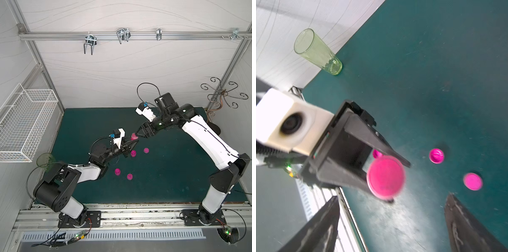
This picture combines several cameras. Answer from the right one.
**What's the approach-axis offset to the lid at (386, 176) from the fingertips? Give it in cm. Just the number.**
2.3

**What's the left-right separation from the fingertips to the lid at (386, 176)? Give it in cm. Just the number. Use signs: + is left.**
+0.4

